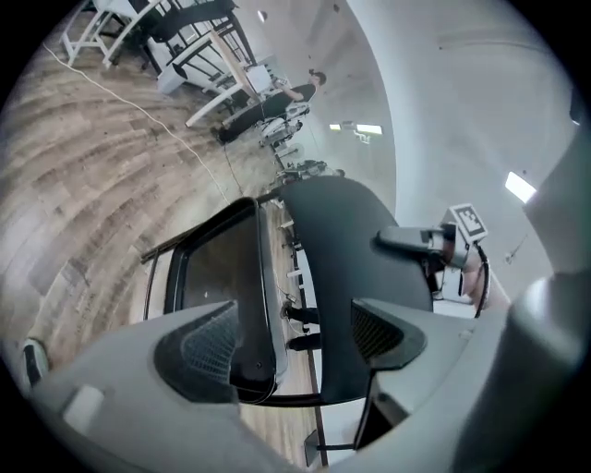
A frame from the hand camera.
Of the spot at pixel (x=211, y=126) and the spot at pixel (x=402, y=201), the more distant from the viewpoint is the spot at pixel (x=402, y=201).
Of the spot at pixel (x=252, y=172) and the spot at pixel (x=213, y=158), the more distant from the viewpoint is the spot at pixel (x=252, y=172).
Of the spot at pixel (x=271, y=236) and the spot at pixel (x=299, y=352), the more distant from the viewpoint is the spot at pixel (x=271, y=236).
